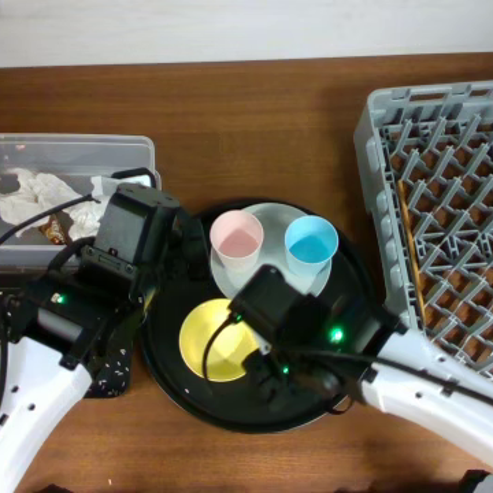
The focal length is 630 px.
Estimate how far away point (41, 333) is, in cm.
46.2
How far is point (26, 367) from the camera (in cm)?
45.0
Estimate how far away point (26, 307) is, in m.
0.471
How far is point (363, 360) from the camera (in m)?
0.498
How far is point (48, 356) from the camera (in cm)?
45.4
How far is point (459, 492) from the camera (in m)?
0.707
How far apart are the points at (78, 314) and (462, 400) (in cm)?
29.2
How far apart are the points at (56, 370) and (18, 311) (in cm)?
5.7
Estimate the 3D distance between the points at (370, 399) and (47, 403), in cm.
25.5
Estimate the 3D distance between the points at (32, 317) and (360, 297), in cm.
26.5
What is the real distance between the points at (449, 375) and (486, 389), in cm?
2.7
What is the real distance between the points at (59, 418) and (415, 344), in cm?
28.1
